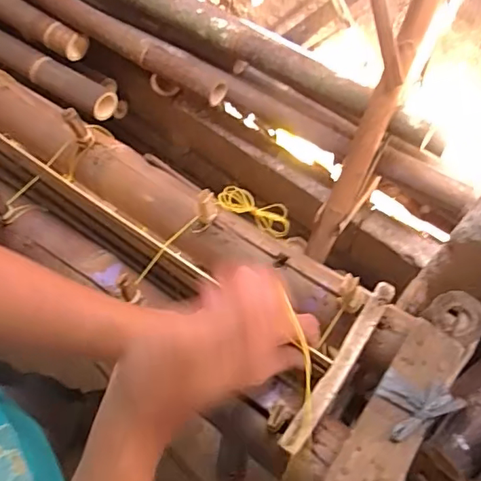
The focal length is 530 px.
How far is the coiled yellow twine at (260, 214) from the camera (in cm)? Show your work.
Edge pixels: (215, 194), (288, 233)
Real span ≈ 11.0 cm
Span in the image = √((288 − 215)² + (233 − 194)²) = 83 px
Depth = focal length × real span ÷ span in the image = 530 × 11.0 ÷ 83 = 70.2 cm
